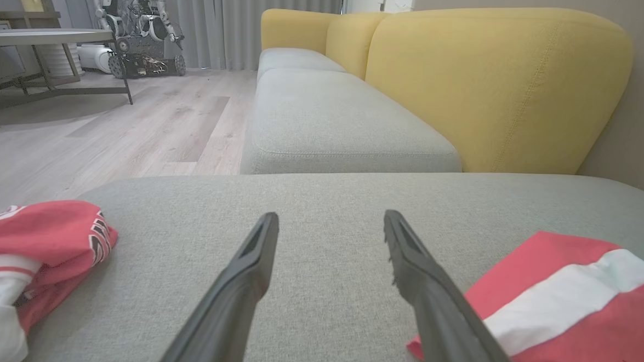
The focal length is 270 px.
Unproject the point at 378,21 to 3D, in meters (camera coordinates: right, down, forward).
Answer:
(0.317, -0.891, 1.518)

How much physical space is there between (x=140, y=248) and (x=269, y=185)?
18.3 centimetres

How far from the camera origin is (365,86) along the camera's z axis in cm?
123.3

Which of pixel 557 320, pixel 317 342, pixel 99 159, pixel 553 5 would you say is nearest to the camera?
pixel 557 320

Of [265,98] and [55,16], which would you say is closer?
[265,98]

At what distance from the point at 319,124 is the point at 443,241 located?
0.480 meters

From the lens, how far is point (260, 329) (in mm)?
203

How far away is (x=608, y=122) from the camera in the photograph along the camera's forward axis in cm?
64.6

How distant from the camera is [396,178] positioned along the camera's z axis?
447 millimetres

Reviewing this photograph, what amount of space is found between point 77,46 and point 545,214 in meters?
3.857

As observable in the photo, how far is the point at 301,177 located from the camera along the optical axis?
1.468ft

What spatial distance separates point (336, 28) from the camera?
7.340ft

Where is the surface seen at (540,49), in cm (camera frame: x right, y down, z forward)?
(47.1, -28.5, 55.8)

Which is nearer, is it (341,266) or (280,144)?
(341,266)

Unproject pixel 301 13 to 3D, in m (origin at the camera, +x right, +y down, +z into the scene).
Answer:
(-0.193, -1.620, 2.648)

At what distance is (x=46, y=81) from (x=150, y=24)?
1.176 m

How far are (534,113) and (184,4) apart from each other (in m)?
3.759

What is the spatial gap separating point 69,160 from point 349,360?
1537 millimetres

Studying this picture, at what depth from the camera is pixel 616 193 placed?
18.26 inches

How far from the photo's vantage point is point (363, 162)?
0.632 m

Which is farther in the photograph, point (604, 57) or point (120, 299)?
point (604, 57)

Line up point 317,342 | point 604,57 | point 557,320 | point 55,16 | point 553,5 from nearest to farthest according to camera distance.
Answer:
point 557,320 → point 317,342 → point 604,57 → point 553,5 → point 55,16

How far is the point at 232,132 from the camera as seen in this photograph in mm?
1617
